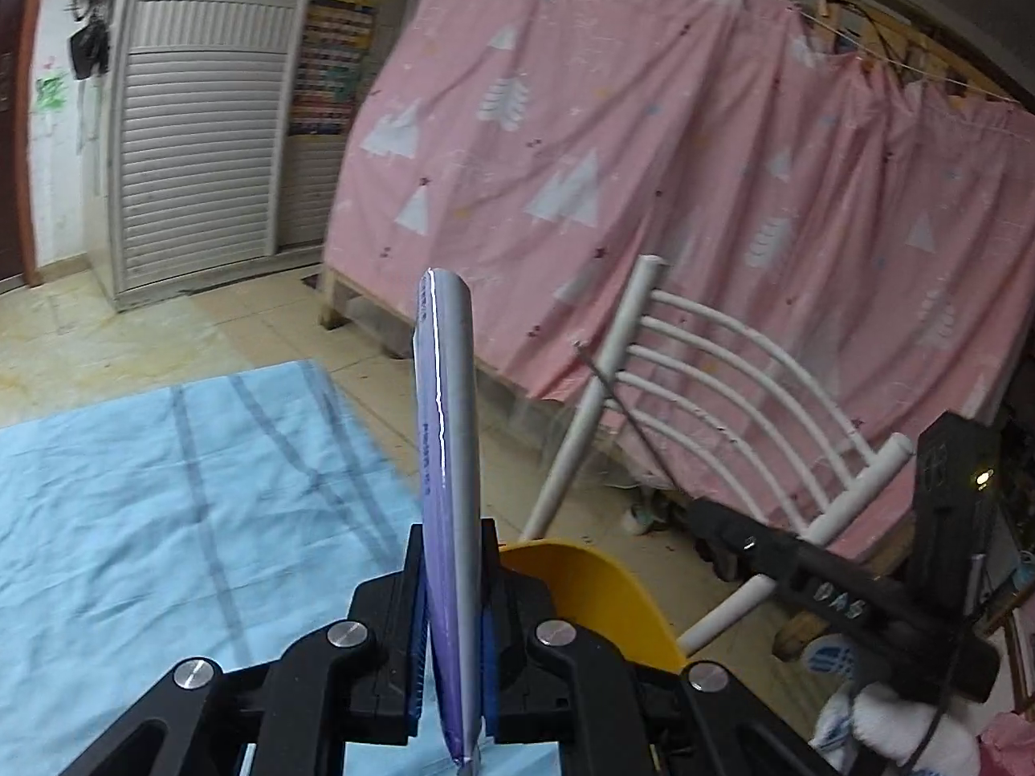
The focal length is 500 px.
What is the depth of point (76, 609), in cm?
16.8
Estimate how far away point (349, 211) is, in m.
1.54
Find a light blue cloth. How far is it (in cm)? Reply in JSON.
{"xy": [71, 538], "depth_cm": 19.4}
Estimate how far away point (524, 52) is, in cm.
109.6
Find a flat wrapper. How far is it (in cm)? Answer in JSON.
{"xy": [446, 482], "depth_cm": 9.6}
